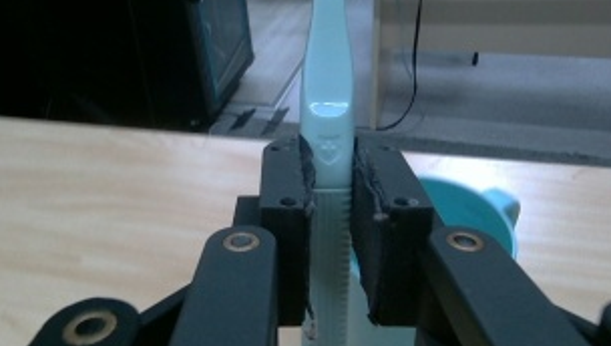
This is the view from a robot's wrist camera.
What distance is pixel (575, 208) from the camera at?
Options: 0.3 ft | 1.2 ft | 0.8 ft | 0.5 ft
1.2 ft
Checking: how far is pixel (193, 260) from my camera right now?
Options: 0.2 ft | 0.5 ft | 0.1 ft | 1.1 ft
1.1 ft
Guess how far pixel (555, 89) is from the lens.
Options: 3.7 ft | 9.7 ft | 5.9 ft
5.9 ft
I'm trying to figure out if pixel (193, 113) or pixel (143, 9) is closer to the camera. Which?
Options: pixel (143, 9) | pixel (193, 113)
pixel (143, 9)
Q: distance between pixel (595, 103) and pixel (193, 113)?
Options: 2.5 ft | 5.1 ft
5.1 ft
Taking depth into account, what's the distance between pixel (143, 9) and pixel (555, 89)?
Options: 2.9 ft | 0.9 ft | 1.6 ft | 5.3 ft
5.3 ft
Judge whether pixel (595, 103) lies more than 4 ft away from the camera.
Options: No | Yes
Yes
